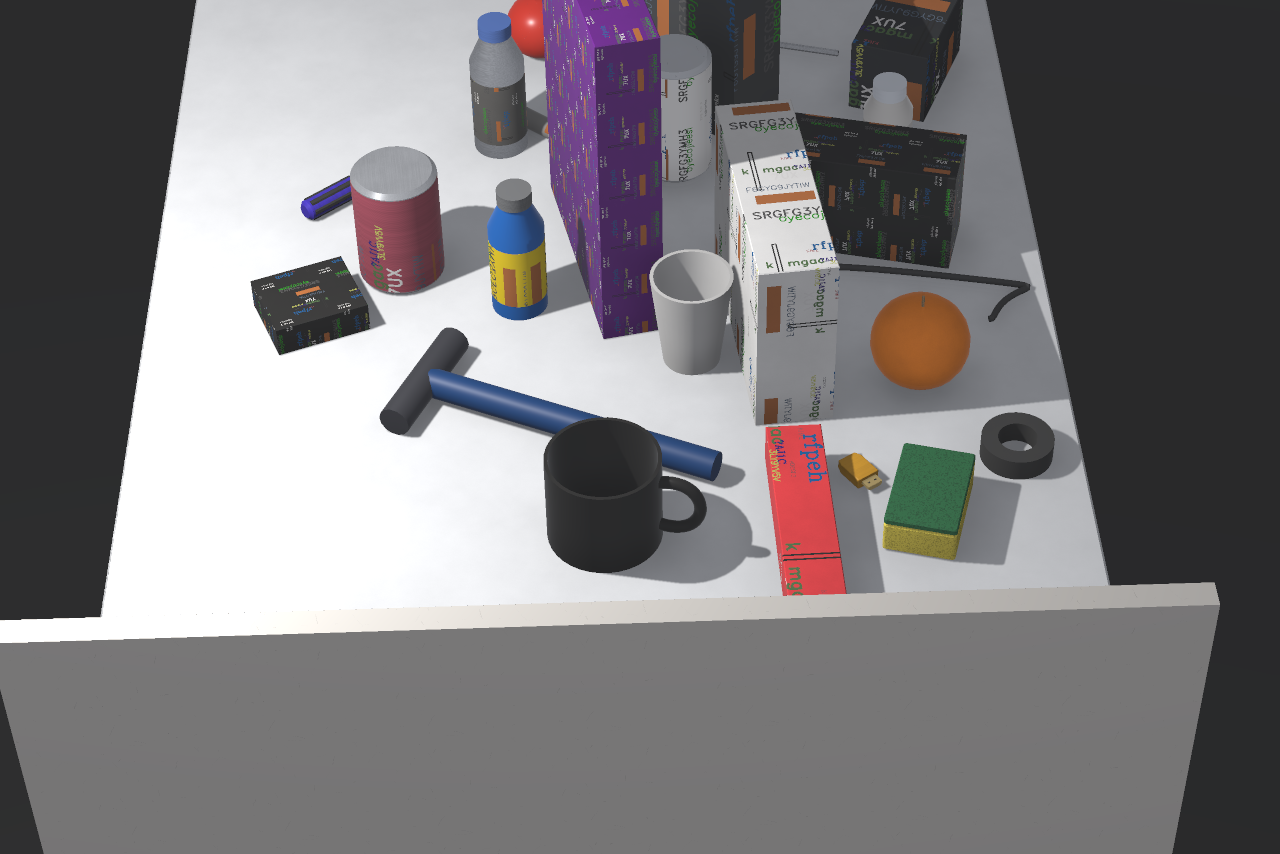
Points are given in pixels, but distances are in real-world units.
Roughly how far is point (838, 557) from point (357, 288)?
20.16 inches

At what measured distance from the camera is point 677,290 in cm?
228.2

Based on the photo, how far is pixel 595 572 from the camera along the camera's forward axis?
211.7 cm

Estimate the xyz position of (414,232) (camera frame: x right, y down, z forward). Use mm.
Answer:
(-191, -165, 2316)

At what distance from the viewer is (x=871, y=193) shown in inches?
92.11

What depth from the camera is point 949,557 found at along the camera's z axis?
211.8 centimetres

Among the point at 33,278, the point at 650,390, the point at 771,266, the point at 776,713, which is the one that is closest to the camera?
the point at 776,713

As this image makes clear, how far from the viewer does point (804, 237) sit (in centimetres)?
215.6

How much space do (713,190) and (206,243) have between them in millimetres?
455

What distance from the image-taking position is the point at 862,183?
2.335 meters

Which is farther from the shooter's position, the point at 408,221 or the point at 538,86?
the point at 538,86

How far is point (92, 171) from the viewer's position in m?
4.024

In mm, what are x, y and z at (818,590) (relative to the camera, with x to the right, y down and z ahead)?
(134, 123, 2052)

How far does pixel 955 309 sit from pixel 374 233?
496 mm

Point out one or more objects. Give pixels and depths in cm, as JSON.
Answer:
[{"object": "bottle", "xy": [517, 253], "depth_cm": 228.4}, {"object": "plug", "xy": [859, 471], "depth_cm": 218.0}]

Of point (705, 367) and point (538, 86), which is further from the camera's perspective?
point (538, 86)

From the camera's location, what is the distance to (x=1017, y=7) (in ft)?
14.093

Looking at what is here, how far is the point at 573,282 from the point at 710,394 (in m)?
0.186
